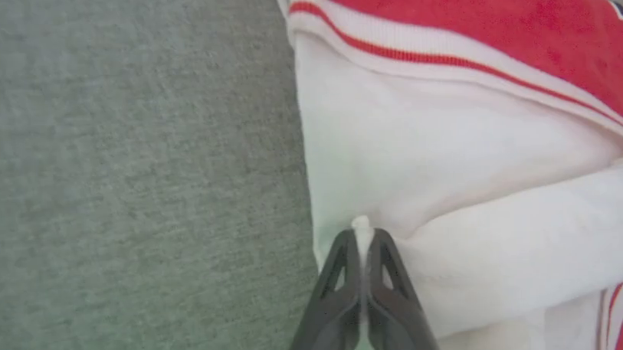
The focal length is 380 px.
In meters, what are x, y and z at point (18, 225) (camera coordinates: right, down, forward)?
(-0.062, 0.011, 0.090)

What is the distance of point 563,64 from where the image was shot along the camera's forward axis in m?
0.124

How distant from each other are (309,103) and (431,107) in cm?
3.5

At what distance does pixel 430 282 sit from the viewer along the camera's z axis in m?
0.098

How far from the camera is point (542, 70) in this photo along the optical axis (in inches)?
4.75

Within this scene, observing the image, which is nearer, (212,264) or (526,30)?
(212,264)

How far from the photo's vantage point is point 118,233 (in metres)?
0.094

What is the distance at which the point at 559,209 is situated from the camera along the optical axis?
3.87 inches

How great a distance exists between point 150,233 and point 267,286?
3.0 cm

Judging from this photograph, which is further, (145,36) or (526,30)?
(526,30)

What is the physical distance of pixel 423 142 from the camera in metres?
0.102

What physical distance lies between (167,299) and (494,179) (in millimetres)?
94

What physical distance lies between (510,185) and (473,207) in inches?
0.75

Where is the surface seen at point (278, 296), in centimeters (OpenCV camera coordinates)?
(-0.8, 3.1, 10.0)

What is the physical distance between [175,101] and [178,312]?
0.167 feet

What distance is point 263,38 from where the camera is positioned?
11.0 centimetres

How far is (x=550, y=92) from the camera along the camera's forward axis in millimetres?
119

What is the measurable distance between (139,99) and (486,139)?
3.68 inches

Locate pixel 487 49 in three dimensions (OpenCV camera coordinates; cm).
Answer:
(5.7, -4.1, 11.7)

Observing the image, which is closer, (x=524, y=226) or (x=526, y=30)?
(x=524, y=226)

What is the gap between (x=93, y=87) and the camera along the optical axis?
3.84 inches
